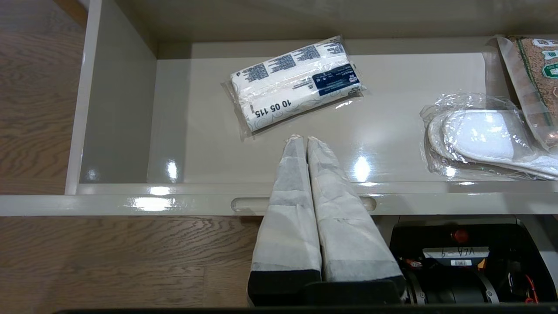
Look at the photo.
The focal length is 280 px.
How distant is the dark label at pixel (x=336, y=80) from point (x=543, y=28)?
Close to 35.9 centimeters.
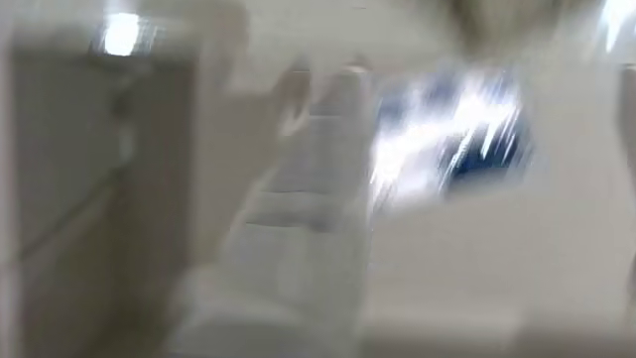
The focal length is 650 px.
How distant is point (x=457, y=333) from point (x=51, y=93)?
Close to 37.9 centimeters.
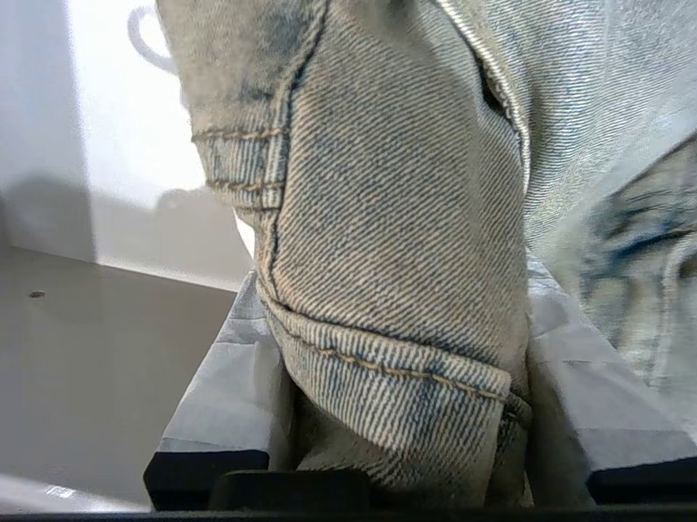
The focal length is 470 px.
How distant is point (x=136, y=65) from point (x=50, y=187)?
Close to 9.9 centimeters.
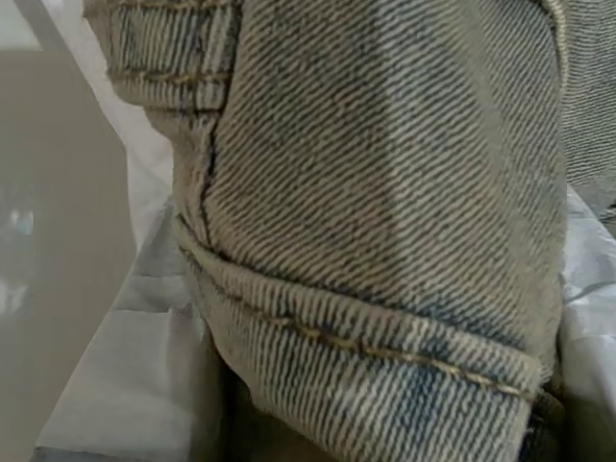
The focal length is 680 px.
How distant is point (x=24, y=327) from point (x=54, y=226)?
Close to 3.6 centimeters.
